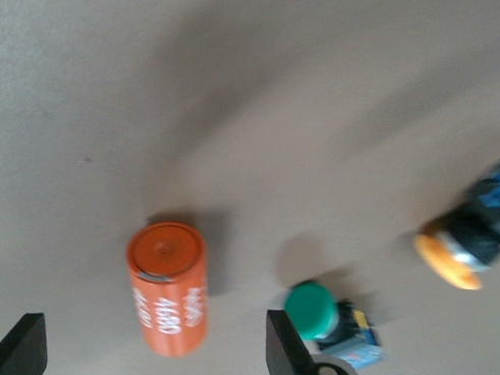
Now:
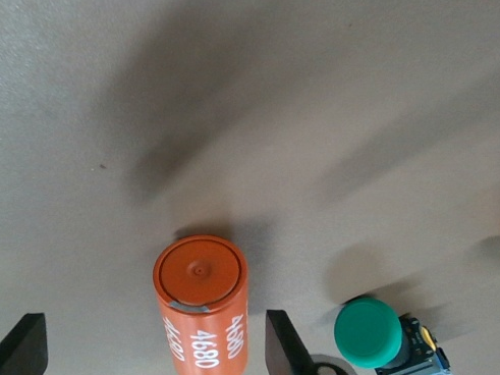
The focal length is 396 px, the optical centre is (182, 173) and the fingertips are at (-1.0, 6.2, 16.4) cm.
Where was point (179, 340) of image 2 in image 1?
[147, 308]
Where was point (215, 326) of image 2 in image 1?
[175, 295]
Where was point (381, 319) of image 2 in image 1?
[319, 300]
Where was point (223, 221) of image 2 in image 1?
[188, 209]
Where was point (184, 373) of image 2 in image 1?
[151, 340]
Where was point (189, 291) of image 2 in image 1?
[155, 264]
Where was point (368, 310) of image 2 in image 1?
[310, 292]
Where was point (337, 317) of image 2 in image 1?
[286, 300]
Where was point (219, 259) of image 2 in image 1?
[181, 240]
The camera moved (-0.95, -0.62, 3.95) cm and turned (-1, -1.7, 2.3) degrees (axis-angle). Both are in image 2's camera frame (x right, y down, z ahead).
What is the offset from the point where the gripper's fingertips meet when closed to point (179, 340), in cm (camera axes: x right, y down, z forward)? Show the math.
Match in image 1: (147, 308)
Lens distortion: small
Without the rotation = (147, 308) rotated by (1, 1.7, -2.3) degrees = (164, 301)
Parallax in y = 301 − 340 = -39 px
Pixels from centre = 301 − 173 = 128 px
Depth = (focal length × move down − pixels from centre × move ahead) ÷ parallax = (396 × (-0.62) − 128 × 3.95) ÷ (-39) = (-245.52 − 505.6) ÷ (-39) = -751.12 ÷ (-39) = 19.3 cm
Right of the camera = (x − centre x) × depth ÷ focal length = (179 − 182) × 19.3 ÷ 396 = -0.1 cm
Down from the camera = (y − centre y) × depth ÷ focal length = (340 − 173) × 19.3 ÷ 396 = 8.1 cm
Offset = (right, down, depth) − fingertips = (-0.1, 8.1, 19.3) − (-1.0, 6.2, 16.4) = (0.9, 1.9, 2.9) cm
Would the fingertips close on that exact spot? no
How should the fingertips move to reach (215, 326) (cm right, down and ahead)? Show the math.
Match in image 1: (175, 295)
Lens distortion: small
Without the rotation = (175, 295) rotated by (1, 1.7, -2.3) degrees = (191, 287)
Parallax in y = 287 − 326 = -39 px
Pixels from centre = 287 − 173 = 114 px
Depth = (focal length × move down − pixels from centre × move ahead) ÷ parallax = (396 × (-0.62) − 114 × 3.95) ÷ (-39) = (-245.52 − 450.3) ÷ (-39) = -695.82 ÷ (-39) = 17.8 cm
Right of the camera = (x − centre x) × depth ÷ focal length = (215 − 182) × 17.8 ÷ 396 = 1.5 cm
Down from the camera = (y − centre y) × depth ÷ focal length = (326 − 173) × 17.8 ÷ 396 = 6.9 cm
Offset = (right, down, depth) − fingertips = (1.5, 6.9, 17.8) − (-1.0, 6.2, 16.4) = (2.5, 0.7, 1.4) cm
Would the fingertips close on that exact spot? maybe
